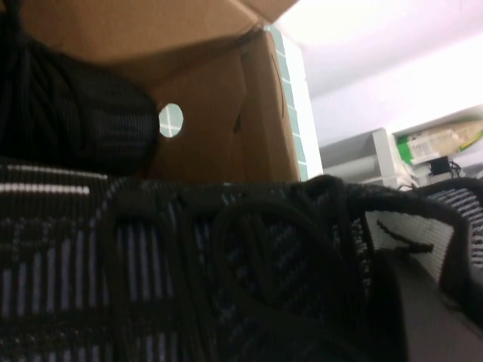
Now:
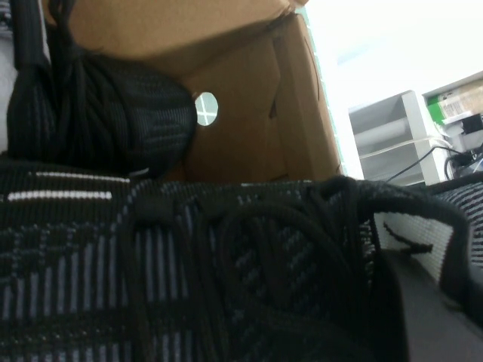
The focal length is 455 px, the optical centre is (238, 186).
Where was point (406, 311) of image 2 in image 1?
on the gripper
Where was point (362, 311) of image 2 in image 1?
moved
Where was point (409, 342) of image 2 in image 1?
on the gripper
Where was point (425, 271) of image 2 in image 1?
on the gripper
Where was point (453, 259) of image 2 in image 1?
on the gripper
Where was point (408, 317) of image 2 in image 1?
on the gripper
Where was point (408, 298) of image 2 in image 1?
on the gripper
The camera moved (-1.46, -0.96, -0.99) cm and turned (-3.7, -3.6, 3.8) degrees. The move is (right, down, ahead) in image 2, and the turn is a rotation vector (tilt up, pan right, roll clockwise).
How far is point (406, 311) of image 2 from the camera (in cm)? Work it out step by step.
Match in image 1: it moves with the camera, so can't triangulate
Depth ≈ 8.1 cm
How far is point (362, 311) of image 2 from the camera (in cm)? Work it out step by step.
Match in image 1: it moved, so can't triangulate
Depth ≈ 11.0 cm
